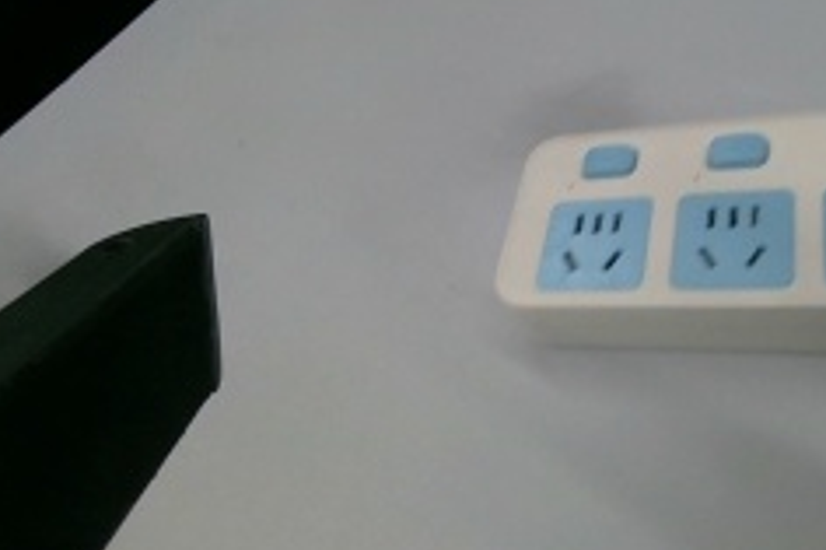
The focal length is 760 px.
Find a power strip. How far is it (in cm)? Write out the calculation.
Location: (757, 232)
Edge pixels: (799, 117), (820, 347)
Span in pixels = √((820 − 799)² + (347 − 117)²) = 231 px
Actual span ≈ 7.1 cm
Depth = focal length × actual span ÷ span in pixels = 760 × 7.1 ÷ 231 = 23.4 cm
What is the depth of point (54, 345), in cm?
6.4
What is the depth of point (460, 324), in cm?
27.4
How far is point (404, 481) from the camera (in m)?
0.244
